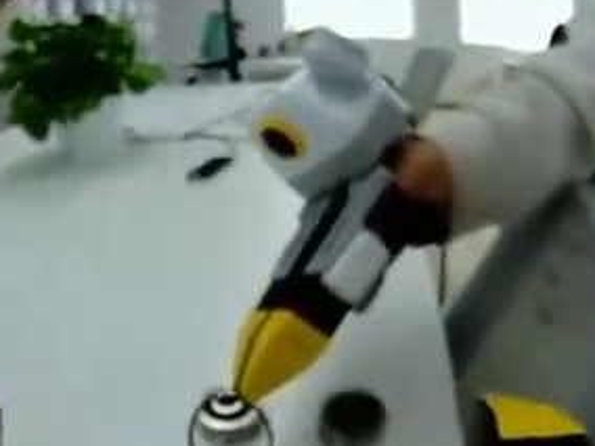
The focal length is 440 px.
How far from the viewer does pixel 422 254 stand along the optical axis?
1.569 feet

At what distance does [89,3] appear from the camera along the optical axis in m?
3.14

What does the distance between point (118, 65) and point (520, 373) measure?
30.42 inches

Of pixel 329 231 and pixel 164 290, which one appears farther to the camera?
pixel 164 290

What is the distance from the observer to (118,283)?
41.6cm

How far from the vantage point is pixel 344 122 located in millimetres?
226

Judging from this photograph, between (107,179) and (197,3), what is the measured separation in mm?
5085

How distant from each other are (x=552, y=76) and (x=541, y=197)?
8.5cm

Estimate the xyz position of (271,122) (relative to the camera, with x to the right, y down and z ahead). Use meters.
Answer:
(-0.014, -0.055, 0.240)

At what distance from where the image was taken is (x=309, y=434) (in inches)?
10.25

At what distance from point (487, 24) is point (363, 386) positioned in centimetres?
562.6

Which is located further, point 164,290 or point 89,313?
point 164,290

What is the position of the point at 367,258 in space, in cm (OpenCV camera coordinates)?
(3.4, 1.7, 21.2)

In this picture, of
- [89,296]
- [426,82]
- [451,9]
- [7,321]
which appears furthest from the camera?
[451,9]

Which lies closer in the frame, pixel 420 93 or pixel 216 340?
pixel 216 340

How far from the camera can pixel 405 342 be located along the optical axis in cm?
34.4

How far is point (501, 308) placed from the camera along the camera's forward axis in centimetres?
32.7

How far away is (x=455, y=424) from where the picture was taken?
0.26 metres

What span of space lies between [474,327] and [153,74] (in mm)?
715

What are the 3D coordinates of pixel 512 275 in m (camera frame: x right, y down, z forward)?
(0.174, 0.043, 0.328)

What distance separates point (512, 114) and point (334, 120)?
131mm

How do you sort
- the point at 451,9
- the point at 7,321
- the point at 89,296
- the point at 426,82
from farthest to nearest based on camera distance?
the point at 451,9 → the point at 426,82 → the point at 89,296 → the point at 7,321

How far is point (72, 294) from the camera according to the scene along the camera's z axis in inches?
15.48
